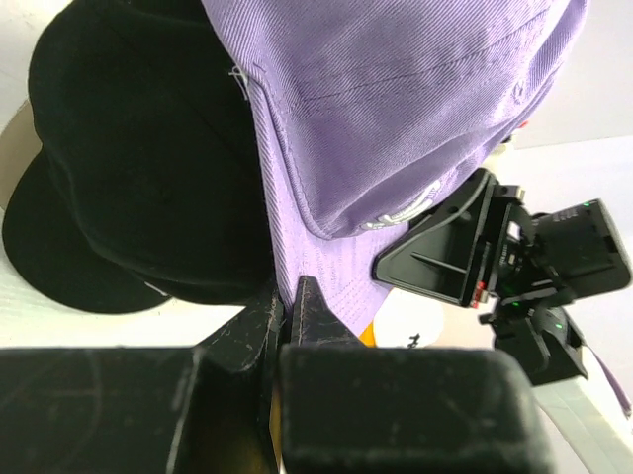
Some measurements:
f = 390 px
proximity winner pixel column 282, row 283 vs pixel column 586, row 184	pixel column 282, row 283
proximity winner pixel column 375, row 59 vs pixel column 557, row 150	pixel column 375, row 59
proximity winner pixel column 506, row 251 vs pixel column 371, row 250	pixel column 371, row 250
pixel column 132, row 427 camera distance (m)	0.03
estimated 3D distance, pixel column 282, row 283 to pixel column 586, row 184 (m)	0.96
